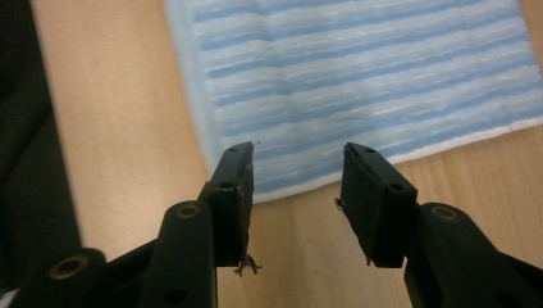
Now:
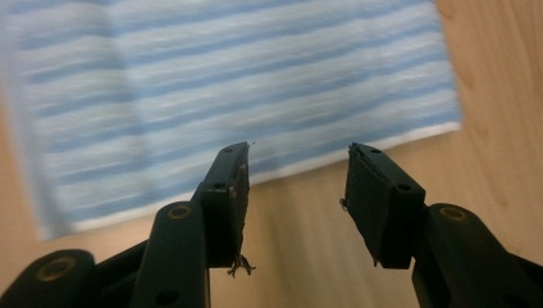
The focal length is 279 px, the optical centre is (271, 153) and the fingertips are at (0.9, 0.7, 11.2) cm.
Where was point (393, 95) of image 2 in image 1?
[495, 93]
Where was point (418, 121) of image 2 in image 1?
[519, 114]
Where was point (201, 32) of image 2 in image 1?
[339, 39]
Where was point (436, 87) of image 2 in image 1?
[530, 87]
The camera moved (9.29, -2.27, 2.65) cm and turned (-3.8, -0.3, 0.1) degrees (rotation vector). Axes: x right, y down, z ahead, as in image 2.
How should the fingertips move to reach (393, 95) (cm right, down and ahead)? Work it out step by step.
In image 1: (495, 93)
Lens distortion: small
Corrected for the turn = (495, 93) rotated by (3.8, 0.3, -0.1) degrees = (501, 73)
Parallax in x = 501 - 393 = 108 px
Pixels from centre = 501 - 271 = 230 px
Depth = (focal length * move right - pixels from centre * move ahead) / parallax = (279 * 9.29 - 230 * 2.65) / 108 = (2591.91 - 609.5) / 108 = 1982.41 / 108 = 18.4 cm
Right of the camera = (x - centre x) * depth / focal length = (393 - 271) * 18.4 / 279 = 8.0 cm
Down from the camera = (y - centre y) * depth / focal length = (95 - 153) * 18.4 / 279 = -3.8 cm
From the fingertips = (right, down, depth) - fingertips = (8.0, -3.8, 18.4) - (0.9, 0.7, 11.2) = (7.1, -4.5, 7.2) cm
Would closing now pinch that exact spot? no
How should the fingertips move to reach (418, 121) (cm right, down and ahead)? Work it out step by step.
In image 1: (519, 114)
Lens distortion: small
Corrected for the turn = (519, 114) rotated by (3.8, 0.3, -0.1) degrees = (524, 94)
Parallax in x = 524 - 418 = 106 px
Pixels from centre = 524 - 271 = 253 px
Depth = (focal length * move right - pixels from centre * move ahead) / parallax = (279 * 9.29 - 253 * 2.65) / 106 = (2591.91 - 670.45) / 106 = 1921.46 / 106 = 18.1 cm
Right of the camera = (x - centre x) * depth / focal length = (418 - 271) * 18.1 / 279 = 9.5 cm
Down from the camera = (y - centre y) * depth / focal length = (121 - 153) * 18.1 / 279 = -2.1 cm
From the fingertips = (right, down, depth) - fingertips = (9.5, -2.1, 18.1) - (0.9, 0.7, 11.2) = (8.6, -2.8, 6.9) cm
Would closing now pinch that exact spot? no
